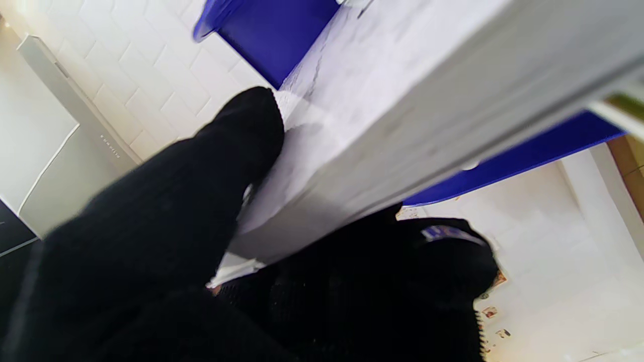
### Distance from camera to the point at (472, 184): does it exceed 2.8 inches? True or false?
true

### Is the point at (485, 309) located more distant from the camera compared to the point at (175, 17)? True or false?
true

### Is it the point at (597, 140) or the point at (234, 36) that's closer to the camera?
the point at (597, 140)

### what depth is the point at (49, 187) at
approx. 25.1 inches

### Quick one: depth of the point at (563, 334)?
approx. 21.2 inches

